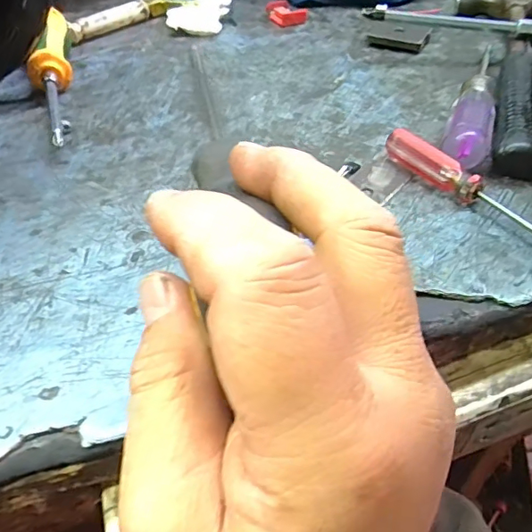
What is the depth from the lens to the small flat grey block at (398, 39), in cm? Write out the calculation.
Opposite edges: (366, 33), (429, 41)
True size across the view ≈ 4.7 cm
Size in the image = √((429 - 366)² + (41 - 33)²) = 64 px
Focal length ≈ 510 px
Distance = focal length × true size / size in the image = 510 × 4.7 / 64 = 37.5 cm
